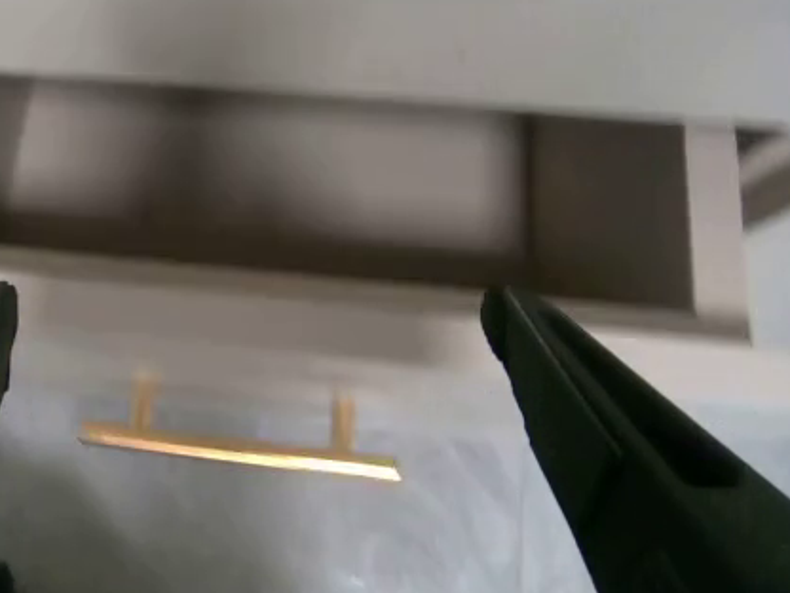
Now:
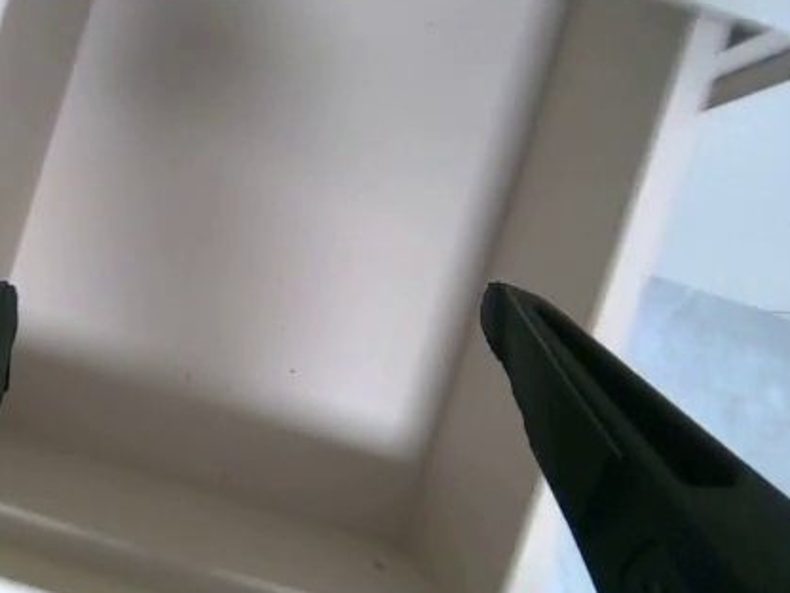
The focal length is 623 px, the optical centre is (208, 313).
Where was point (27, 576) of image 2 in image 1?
out of view
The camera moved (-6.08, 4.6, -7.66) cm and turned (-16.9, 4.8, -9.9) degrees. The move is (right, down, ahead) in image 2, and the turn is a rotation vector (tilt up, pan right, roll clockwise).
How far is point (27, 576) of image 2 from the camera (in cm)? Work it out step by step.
In image 1: out of view, so can't triangulate
Estimated depth ≈ 28.6 cm
